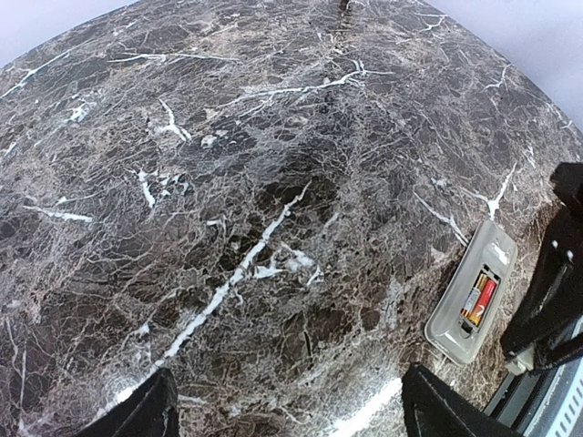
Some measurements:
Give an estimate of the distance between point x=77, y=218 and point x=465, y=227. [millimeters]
342

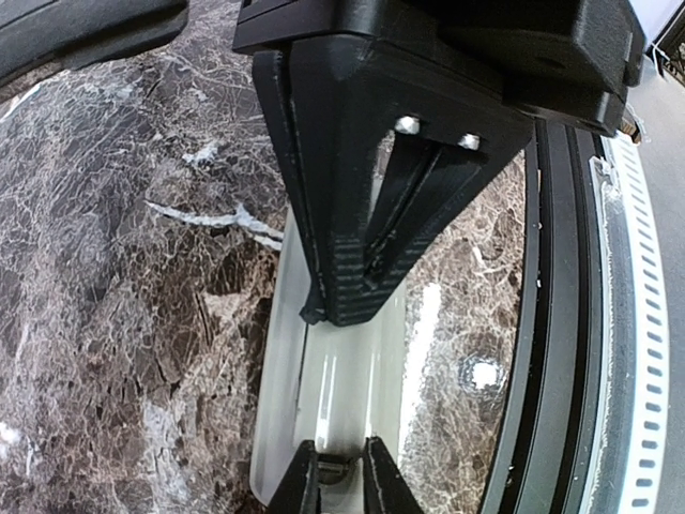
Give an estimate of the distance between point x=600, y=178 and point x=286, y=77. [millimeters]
237

